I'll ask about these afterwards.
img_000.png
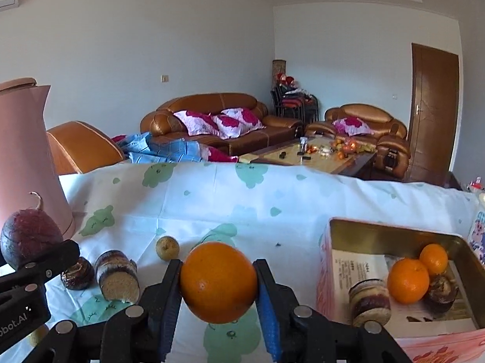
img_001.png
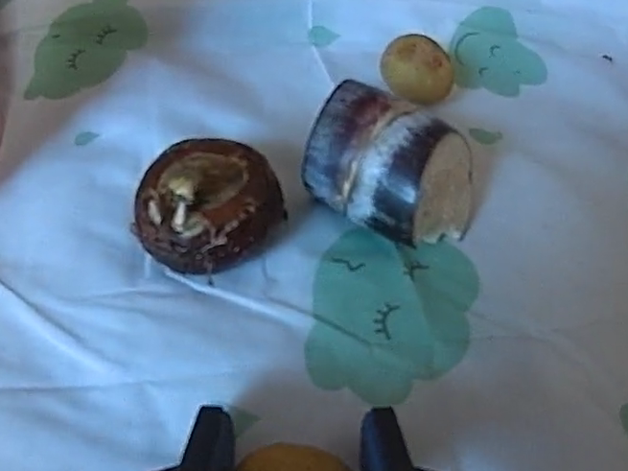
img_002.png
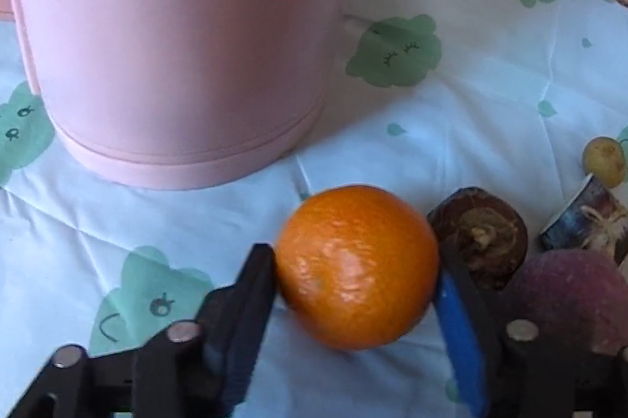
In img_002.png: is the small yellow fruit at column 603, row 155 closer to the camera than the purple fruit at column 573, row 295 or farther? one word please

farther

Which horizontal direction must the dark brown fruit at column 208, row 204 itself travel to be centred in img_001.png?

right

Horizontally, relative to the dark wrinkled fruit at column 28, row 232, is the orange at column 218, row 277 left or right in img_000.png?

right

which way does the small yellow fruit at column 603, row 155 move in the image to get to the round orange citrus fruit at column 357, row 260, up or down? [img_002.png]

down

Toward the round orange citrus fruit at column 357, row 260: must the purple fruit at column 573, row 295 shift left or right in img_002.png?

left

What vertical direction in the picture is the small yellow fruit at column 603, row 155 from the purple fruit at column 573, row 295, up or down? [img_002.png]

up

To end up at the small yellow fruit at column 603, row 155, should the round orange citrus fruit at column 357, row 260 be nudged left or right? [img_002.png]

right

